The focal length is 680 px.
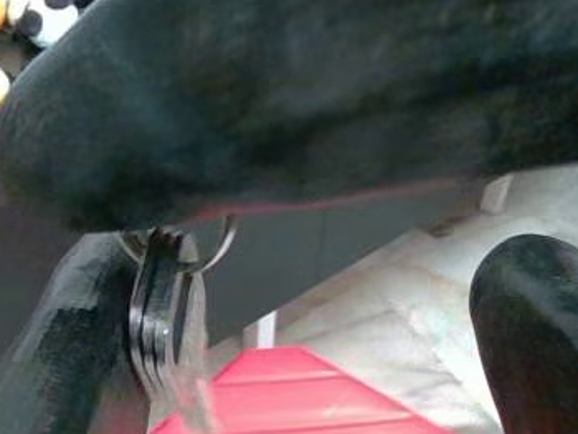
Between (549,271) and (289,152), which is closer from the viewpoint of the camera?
(289,152)

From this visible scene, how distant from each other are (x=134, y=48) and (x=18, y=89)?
14mm

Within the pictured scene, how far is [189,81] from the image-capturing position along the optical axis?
60mm

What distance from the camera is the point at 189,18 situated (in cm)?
6.0

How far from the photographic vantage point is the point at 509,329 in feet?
0.30

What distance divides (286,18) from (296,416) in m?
0.50

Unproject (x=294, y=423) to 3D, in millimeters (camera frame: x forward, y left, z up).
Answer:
(521, -4, -162)

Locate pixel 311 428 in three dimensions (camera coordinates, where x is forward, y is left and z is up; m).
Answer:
(0.519, -0.017, -0.165)

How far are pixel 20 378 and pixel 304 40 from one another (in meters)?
0.04

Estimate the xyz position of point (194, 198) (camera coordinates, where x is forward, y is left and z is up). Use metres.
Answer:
(0.063, 0.009, 0.002)

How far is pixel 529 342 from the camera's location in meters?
0.09

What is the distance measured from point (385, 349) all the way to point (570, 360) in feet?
3.81

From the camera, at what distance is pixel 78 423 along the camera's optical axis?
0.195ft

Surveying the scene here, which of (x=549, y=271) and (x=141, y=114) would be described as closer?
(x=141, y=114)

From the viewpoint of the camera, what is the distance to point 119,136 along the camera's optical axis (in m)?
0.06

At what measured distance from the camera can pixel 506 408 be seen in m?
0.09

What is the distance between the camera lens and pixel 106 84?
0.06 m

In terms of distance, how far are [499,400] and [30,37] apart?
800 mm

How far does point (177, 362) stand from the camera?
7.8 cm
